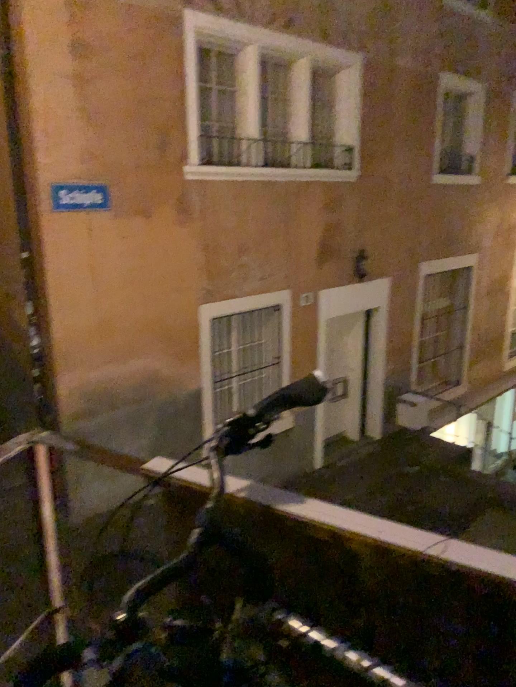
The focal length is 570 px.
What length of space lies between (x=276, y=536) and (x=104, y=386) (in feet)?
13.9

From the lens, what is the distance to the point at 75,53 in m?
4.39

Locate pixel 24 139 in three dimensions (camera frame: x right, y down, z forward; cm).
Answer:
(-178, -150, 434)

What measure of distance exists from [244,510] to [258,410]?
0.18m

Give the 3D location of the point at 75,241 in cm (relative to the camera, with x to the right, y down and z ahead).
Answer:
(-149, -78, 467)

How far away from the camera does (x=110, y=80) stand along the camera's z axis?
4621mm

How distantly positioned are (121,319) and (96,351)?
13.7 inches

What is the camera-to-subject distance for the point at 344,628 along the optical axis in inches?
38.4

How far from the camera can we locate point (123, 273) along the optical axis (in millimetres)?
4973

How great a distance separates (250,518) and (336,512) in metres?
0.16

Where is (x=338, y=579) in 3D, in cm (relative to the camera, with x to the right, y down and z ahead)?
(14, 41, 95)

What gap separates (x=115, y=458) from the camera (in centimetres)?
108

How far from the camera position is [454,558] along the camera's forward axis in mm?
789

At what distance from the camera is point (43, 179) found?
4.43m

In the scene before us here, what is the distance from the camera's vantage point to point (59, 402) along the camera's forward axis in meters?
4.87

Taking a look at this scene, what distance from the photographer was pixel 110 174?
15.6 feet

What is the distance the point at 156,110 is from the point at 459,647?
4929 millimetres
